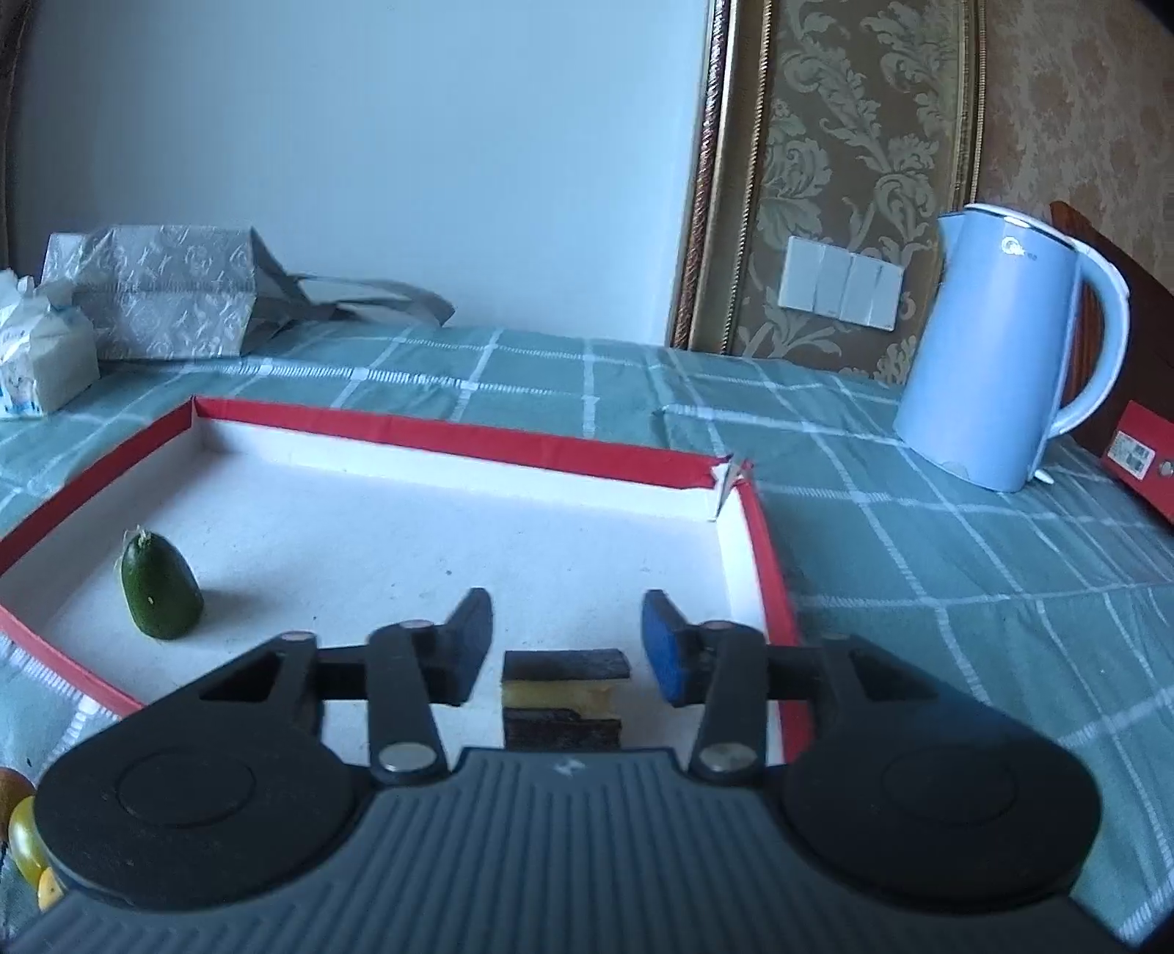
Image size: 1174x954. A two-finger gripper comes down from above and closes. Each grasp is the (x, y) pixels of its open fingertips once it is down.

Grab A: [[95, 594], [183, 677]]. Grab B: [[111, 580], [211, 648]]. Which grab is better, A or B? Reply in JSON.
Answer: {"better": "B", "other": "slips"}

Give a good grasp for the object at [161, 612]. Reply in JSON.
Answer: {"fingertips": [[113, 618], [220, 586]]}

